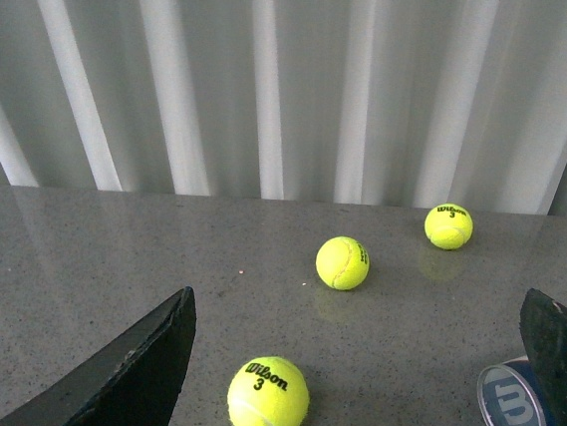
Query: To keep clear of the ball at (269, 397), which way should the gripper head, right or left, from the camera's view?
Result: Right.
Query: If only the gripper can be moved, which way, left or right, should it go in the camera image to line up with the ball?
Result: Left.
